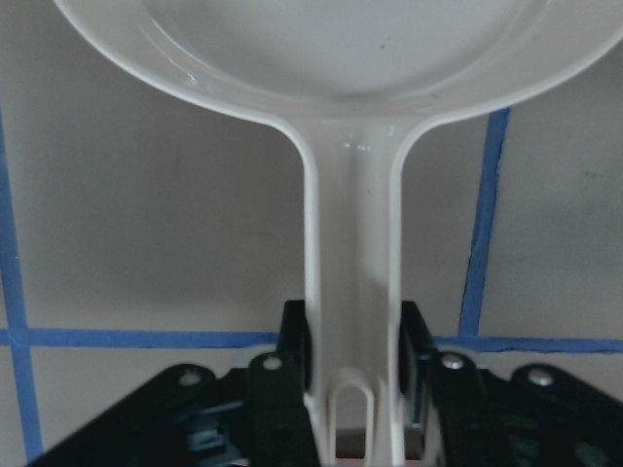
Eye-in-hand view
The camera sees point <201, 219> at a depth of 22.5 cm.
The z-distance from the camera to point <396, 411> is 13.8 cm.
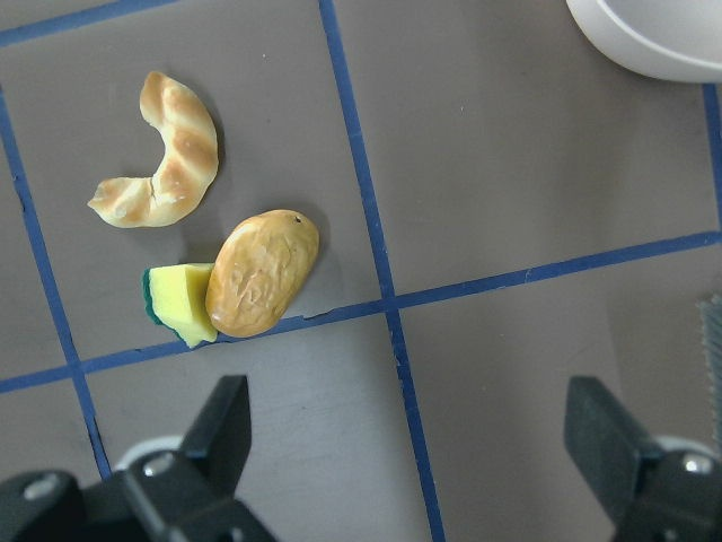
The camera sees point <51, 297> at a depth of 38.3 cm.
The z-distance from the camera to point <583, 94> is 36.5 cm.
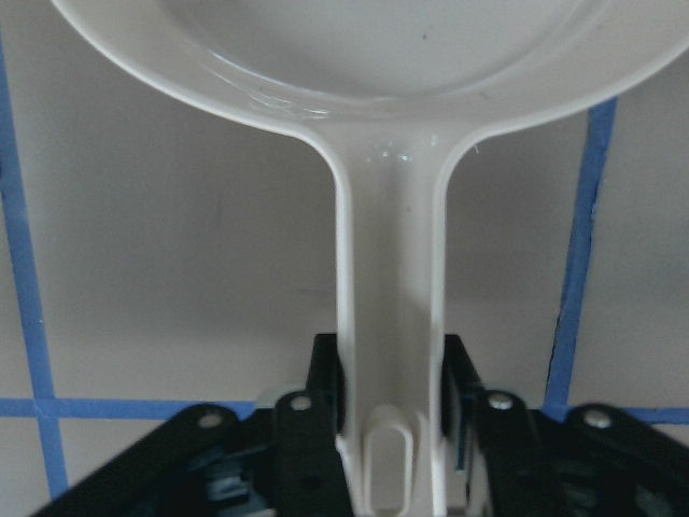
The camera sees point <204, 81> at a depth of 15.4 cm.
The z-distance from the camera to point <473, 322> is 22.0 cm.
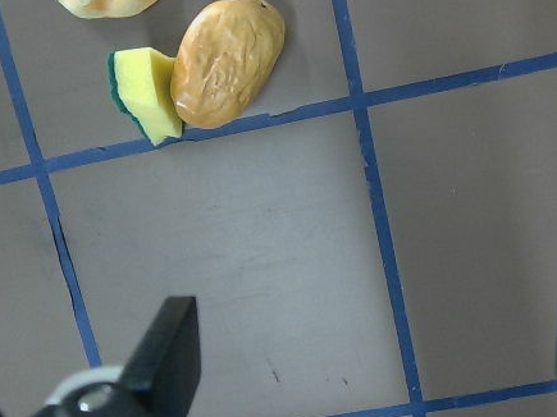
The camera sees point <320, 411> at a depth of 44.8 cm.
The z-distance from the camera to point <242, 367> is 45.2 cm.
